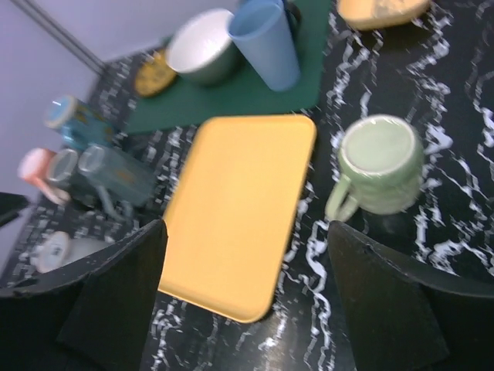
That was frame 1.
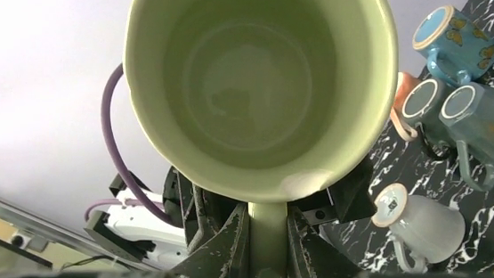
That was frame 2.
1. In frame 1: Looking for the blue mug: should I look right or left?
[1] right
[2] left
2
